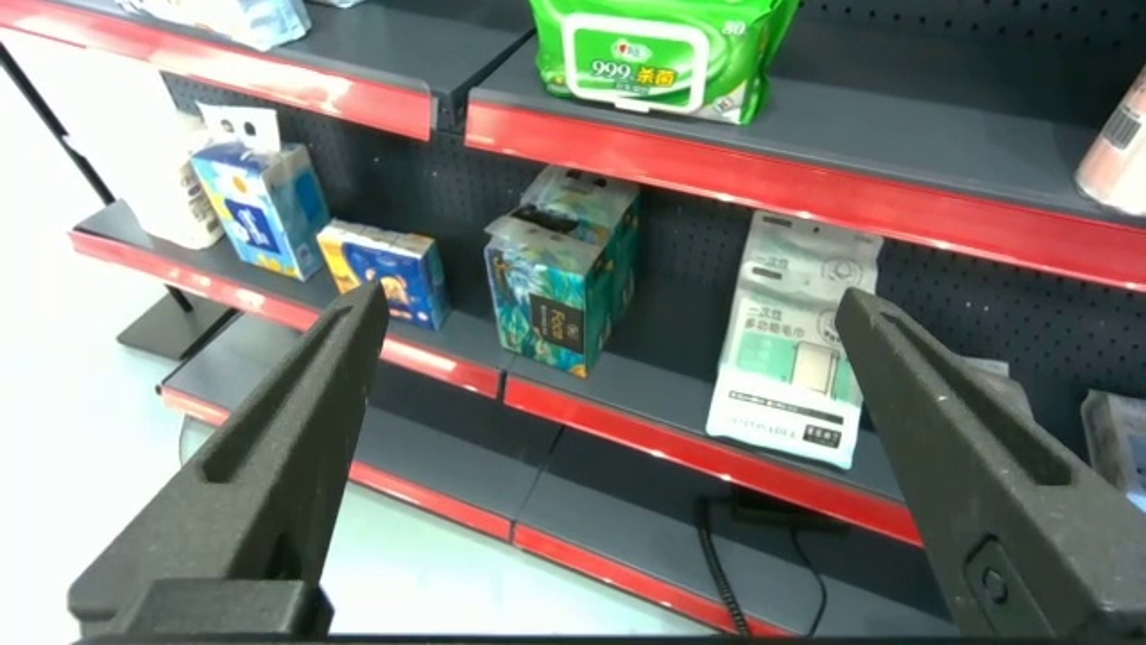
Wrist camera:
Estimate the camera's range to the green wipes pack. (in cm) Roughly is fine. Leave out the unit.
44
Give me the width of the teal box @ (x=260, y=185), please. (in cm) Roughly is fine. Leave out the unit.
15
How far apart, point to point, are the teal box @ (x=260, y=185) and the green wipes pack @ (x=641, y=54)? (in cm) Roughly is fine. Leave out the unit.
56
